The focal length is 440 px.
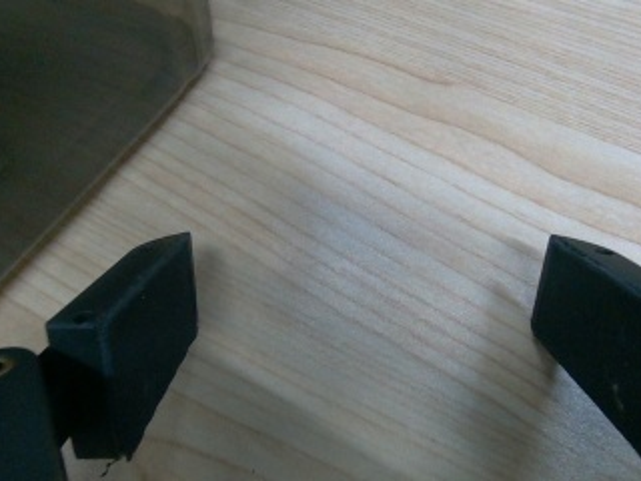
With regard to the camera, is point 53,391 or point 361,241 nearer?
point 53,391

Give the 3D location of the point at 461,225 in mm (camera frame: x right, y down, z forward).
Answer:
(37, -4, 113)

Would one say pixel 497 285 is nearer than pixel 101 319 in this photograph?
No

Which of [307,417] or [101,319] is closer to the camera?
[101,319]

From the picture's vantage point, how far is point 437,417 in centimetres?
9.2

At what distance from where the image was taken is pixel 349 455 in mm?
89

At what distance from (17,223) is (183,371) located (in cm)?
5.2

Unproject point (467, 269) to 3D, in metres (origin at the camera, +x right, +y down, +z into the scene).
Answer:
(0.036, 0.007, 0.108)

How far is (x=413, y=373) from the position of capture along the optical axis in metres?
0.096

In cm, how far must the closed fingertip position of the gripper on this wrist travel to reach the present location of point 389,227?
1.3

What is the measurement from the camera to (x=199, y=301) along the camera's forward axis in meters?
0.104

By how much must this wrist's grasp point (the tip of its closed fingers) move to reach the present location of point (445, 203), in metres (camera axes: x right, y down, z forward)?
(0.024, -0.016, 0.004)

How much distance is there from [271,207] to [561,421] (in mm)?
84

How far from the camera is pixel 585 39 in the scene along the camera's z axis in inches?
5.78

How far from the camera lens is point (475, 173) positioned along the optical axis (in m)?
0.121

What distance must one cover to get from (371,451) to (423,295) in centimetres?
3.7

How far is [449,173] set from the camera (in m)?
0.121

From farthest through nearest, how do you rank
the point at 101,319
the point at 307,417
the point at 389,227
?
1. the point at 389,227
2. the point at 307,417
3. the point at 101,319

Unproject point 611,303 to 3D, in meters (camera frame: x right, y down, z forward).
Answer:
(0.047, 0.010, 0.070)

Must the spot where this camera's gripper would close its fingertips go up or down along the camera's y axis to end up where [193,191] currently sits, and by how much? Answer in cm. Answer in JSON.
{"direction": "up", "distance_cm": 2.0}

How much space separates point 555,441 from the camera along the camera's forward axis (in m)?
0.089

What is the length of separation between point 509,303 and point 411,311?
0.024 meters

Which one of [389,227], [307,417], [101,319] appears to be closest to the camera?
[101,319]

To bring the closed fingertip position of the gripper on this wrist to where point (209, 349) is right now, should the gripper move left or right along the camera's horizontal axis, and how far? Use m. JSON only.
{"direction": "left", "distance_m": 0.034}

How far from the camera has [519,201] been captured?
0.383 ft

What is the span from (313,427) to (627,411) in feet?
0.185

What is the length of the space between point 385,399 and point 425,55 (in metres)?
0.110
